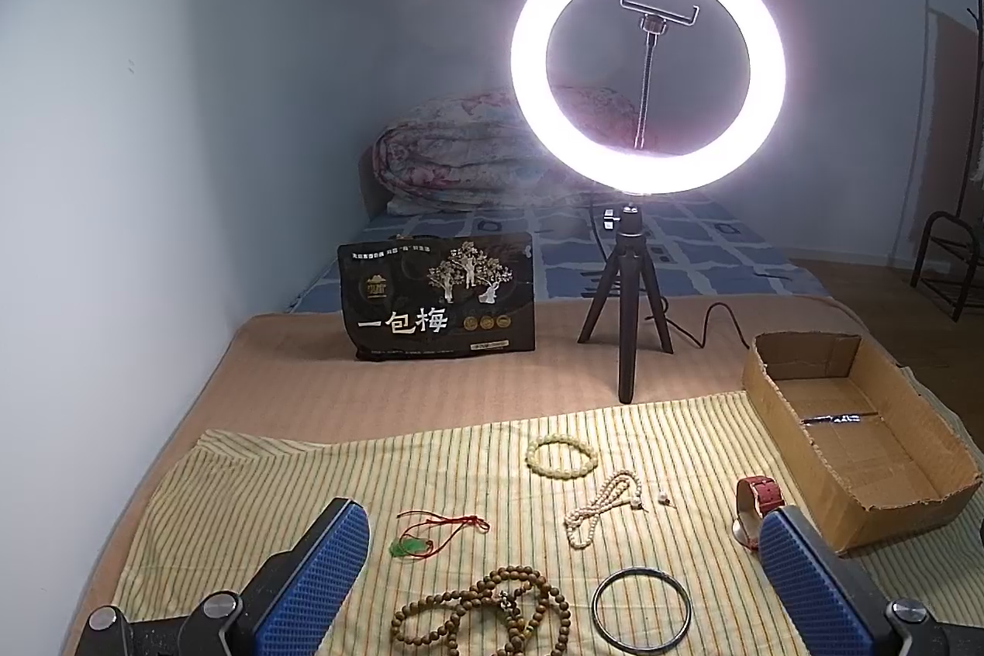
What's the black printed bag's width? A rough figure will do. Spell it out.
Fourteen centimetres.
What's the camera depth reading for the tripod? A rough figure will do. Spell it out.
Forty-nine centimetres.
